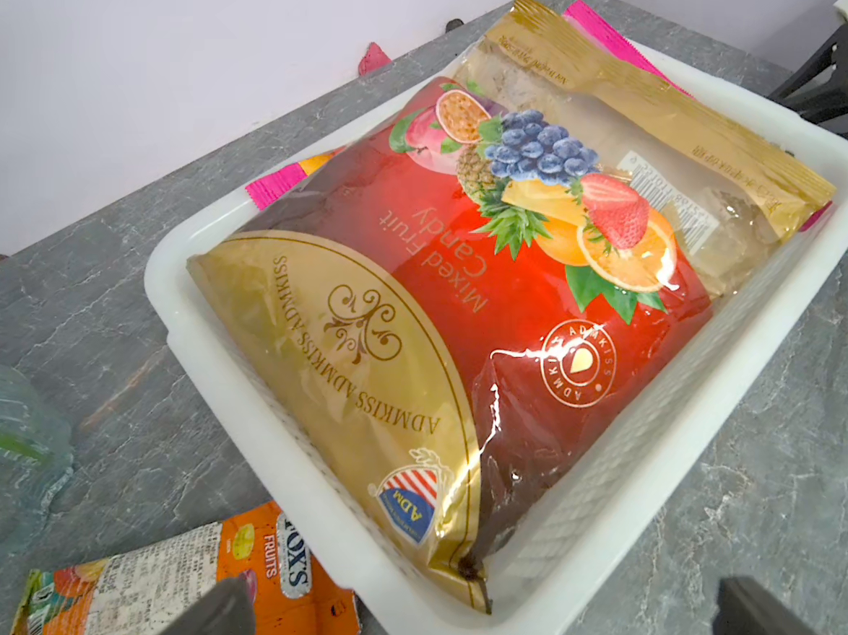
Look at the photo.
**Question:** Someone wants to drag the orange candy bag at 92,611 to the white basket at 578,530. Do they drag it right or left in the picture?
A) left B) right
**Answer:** B) right

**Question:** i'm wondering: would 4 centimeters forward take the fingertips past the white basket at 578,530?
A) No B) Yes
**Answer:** A) No

